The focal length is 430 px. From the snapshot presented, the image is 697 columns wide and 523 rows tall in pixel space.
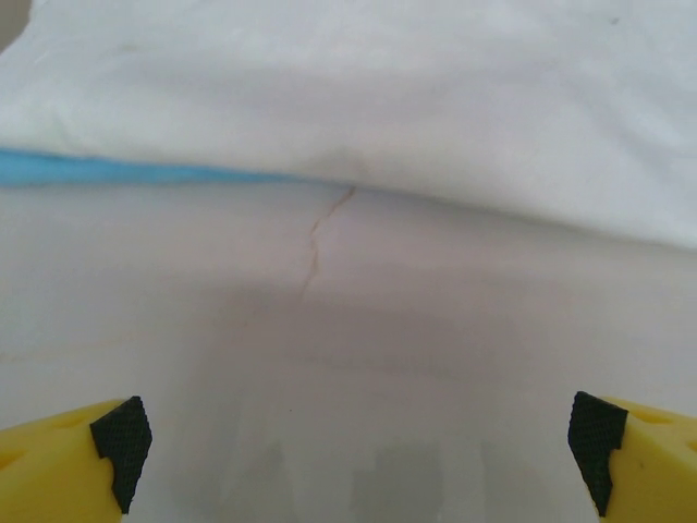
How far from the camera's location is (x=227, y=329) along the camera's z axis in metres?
0.16

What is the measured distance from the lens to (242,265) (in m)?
0.17

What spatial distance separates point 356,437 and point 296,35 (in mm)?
165

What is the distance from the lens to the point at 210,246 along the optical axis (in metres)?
0.18

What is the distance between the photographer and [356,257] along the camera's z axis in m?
0.17

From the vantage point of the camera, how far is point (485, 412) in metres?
0.14

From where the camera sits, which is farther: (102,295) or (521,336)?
(102,295)

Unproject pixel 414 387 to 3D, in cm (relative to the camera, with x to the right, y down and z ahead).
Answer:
(2.2, 4.3, 14.5)

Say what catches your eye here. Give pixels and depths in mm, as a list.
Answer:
- white t-shirt (381,98): 161 mm

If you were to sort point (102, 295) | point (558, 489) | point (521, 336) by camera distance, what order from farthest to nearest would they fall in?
1. point (102, 295)
2. point (521, 336)
3. point (558, 489)

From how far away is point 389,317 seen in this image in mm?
157

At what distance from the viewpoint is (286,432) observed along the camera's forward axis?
0.14 meters

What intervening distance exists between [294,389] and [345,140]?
0.296ft

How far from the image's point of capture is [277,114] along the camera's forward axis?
159mm

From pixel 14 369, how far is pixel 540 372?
0.634 feet

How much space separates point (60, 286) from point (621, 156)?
223 millimetres

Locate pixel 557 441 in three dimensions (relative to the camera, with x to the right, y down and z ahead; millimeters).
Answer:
(65, 57, 133)

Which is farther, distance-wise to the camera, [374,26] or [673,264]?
[374,26]
